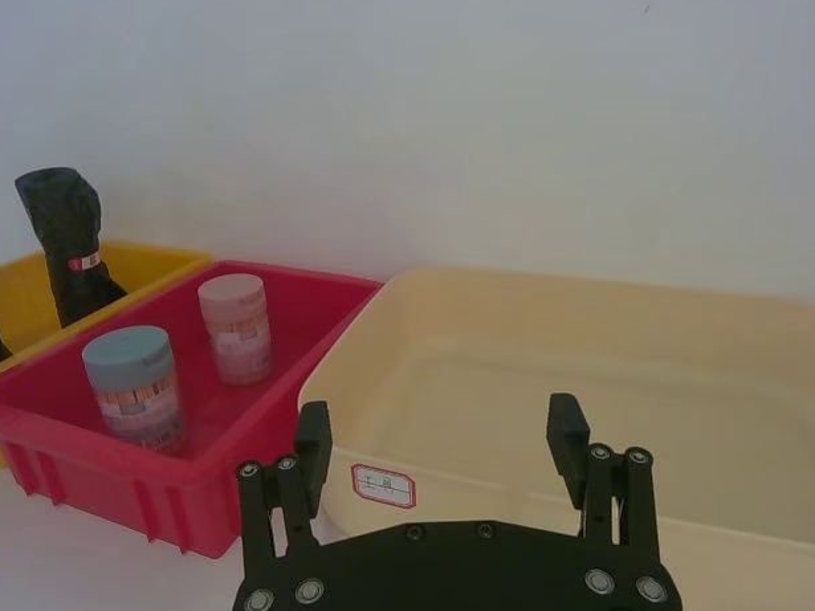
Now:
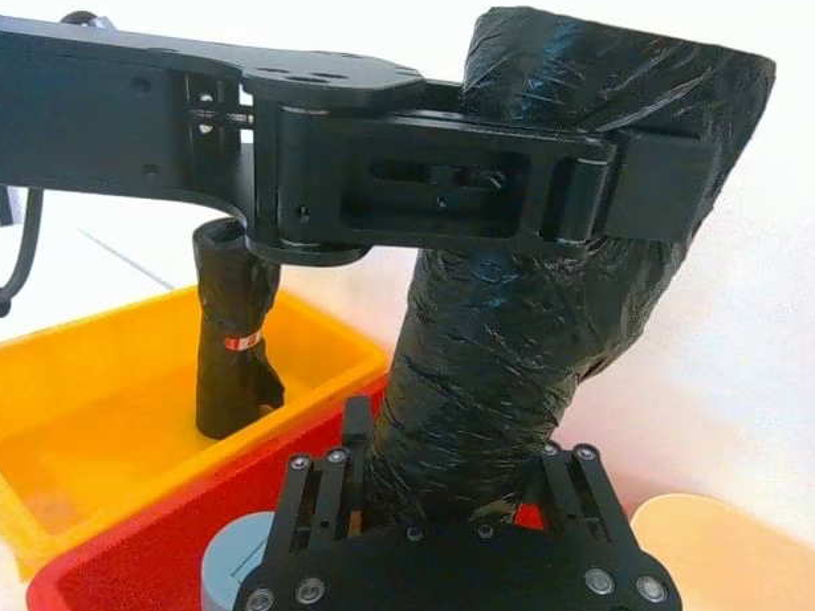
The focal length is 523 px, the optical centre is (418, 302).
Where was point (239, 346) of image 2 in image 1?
[82, 266]
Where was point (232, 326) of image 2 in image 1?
[72, 251]
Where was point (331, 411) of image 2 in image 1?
[169, 290]
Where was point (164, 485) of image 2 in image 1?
[45, 343]
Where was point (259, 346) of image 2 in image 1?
[101, 267]
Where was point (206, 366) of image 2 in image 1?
[59, 291]
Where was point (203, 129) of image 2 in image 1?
out of view
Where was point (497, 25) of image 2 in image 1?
out of view
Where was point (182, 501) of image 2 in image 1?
[62, 347]
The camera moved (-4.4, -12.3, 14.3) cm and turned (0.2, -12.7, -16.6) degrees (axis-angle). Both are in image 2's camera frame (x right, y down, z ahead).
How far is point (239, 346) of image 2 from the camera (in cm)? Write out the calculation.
In image 1: (82, 266)
Lens distortion: small
With the camera's turn undone = (82, 266) rotated by (-0.2, 12.7, 16.6) degrees = (247, 202)
Disparity in y = 202 - 346 = -144 px
Pixels from centre = 202 - 302 = -100 px
Depth = (focal length · move down - pixels from centre · move ahead) / disparity = (523 · (-12.3) - (-100) · 14.3) / (-144) = (-6432.9 - (-1430)) / (-144) = -5002.9 / (-144) = 34.7 cm
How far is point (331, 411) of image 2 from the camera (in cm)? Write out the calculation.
In image 1: (169, 290)
Lens distortion: small
With the camera's turn undone = (169, 290) rotated by (-0.2, 12.7, 16.6) degrees = (310, 243)
Disparity in y = 243 - 411 = -168 px
Pixels from centre = 243 - 302 = -59 px
Depth = (focal length · move down - pixels from centre · move ahead) / disparity = (523 · (-12.3) - (-59) · 14.3) / (-168) = (-6432.9 - (-843.7)) / (-168) = -5589.2 / (-168) = 33.3 cm
